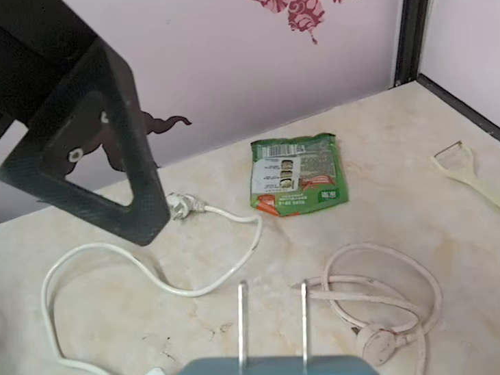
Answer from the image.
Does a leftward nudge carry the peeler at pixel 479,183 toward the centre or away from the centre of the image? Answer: Toward the centre.
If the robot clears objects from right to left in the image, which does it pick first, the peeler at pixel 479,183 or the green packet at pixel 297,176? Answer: The peeler.
